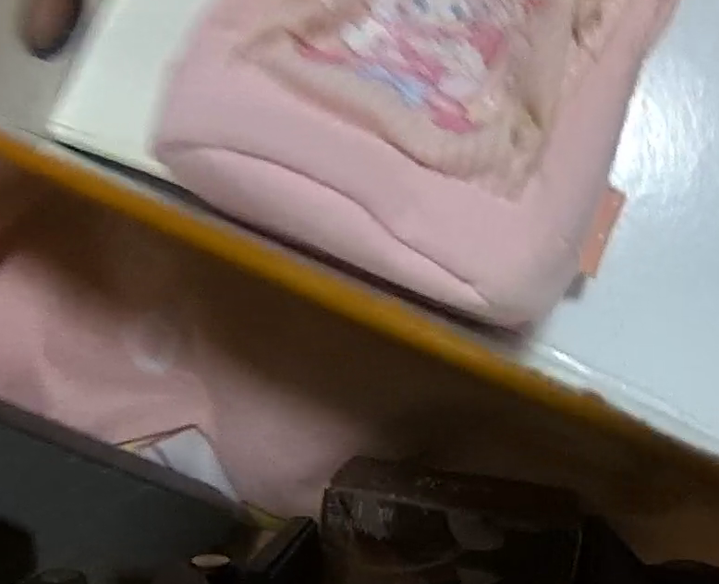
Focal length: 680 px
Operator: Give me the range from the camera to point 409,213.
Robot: ~0.121 m.
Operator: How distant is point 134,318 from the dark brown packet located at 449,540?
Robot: ~0.108 m.
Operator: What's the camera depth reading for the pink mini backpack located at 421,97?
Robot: ~0.127 m.
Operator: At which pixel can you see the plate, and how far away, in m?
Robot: This photo doesn't show any plate.
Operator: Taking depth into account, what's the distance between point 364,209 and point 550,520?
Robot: ~0.063 m.
